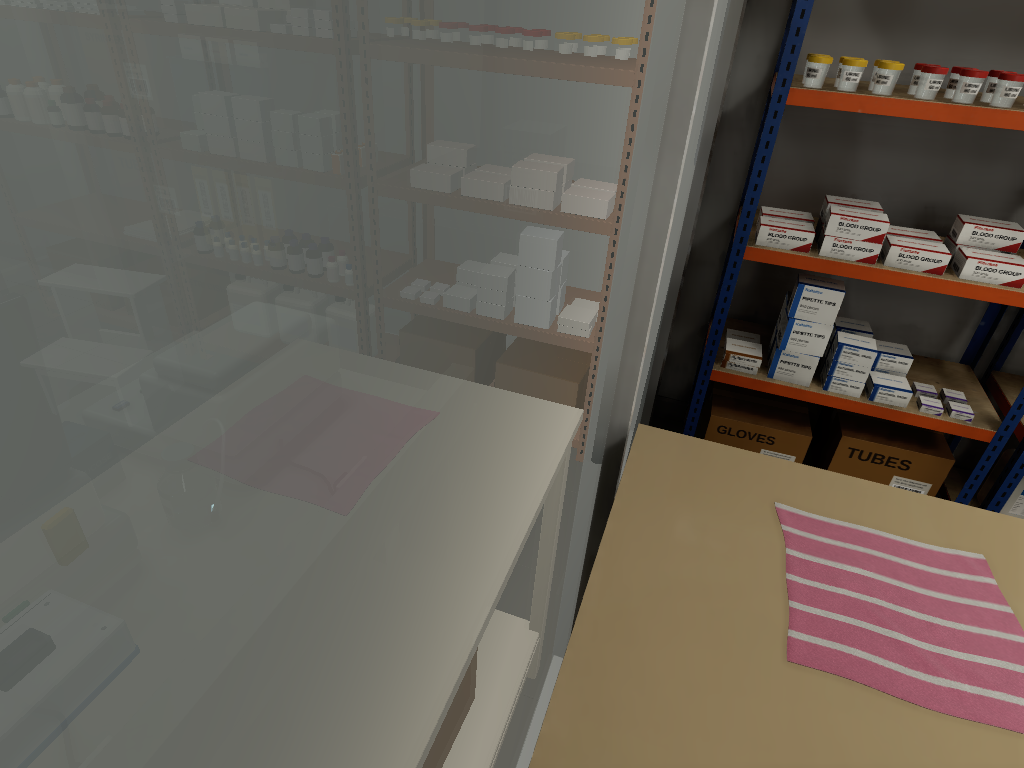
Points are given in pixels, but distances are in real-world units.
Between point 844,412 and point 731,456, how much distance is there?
131.1cm

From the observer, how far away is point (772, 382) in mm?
1994

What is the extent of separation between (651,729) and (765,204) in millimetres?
1936

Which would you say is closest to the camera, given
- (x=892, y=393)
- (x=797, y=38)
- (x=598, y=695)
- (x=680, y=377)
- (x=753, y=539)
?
(x=598, y=695)

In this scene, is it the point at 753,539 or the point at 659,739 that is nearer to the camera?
the point at 659,739

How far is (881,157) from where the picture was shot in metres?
1.980

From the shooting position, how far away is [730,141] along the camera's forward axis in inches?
82.85

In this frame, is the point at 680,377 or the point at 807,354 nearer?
the point at 807,354

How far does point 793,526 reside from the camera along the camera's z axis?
970 millimetres

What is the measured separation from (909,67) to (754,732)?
1.992 metres

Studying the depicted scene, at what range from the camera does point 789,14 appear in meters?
1.844

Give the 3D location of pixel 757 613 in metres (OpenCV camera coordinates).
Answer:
(0.329, 0.307, 0.826)

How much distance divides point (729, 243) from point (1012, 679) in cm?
171.9

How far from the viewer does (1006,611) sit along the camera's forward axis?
2.801 feet

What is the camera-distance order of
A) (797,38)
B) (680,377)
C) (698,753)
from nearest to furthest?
(698,753) → (797,38) → (680,377)

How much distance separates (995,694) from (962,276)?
1320mm

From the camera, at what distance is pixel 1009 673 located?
2.534ft

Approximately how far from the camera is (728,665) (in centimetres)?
75.8

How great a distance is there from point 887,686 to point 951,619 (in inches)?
6.85

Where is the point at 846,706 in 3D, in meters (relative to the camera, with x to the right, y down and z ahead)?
(0.392, 0.378, 0.723)

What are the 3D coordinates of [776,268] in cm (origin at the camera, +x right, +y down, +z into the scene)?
(96.7, -42.2, 225.5)

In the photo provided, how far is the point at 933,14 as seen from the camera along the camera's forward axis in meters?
1.770

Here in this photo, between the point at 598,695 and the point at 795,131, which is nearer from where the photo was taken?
the point at 598,695
